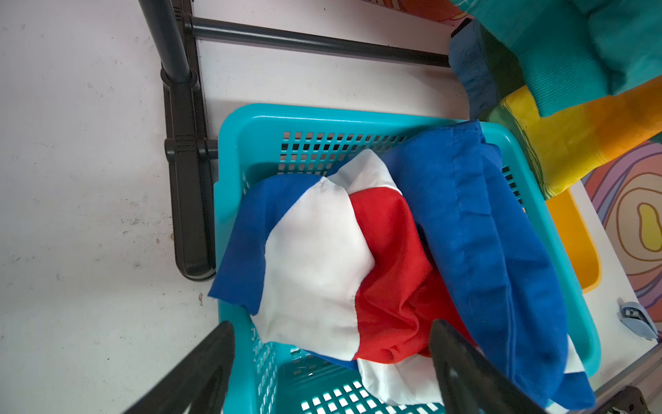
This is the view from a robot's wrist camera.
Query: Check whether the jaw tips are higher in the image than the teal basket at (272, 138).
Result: No.
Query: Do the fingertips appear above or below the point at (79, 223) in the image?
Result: Below.
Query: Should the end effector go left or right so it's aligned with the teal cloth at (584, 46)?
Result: Right.
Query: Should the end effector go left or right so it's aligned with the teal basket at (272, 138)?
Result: Left.
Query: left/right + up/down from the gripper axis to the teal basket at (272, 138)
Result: 5.3 cm to the left; 4.3 cm up.
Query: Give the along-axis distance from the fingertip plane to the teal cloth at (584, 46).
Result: 14.7 cm.
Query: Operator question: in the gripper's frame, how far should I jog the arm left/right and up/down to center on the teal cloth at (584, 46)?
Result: 19.4 cm to the right; 10.9 cm up.
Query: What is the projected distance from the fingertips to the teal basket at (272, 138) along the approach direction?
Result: 14.6 cm.
